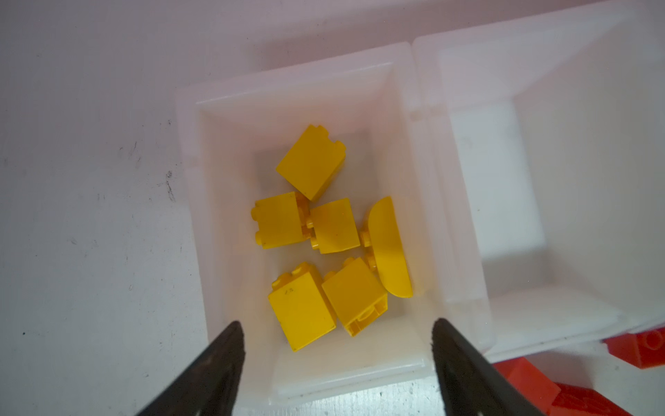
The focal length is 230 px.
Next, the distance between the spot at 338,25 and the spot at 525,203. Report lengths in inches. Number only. 8.1
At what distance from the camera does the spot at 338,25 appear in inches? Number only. 7.8
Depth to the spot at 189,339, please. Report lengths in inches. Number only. 7.3
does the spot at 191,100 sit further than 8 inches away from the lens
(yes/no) No
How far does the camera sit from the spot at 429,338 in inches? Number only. 5.4
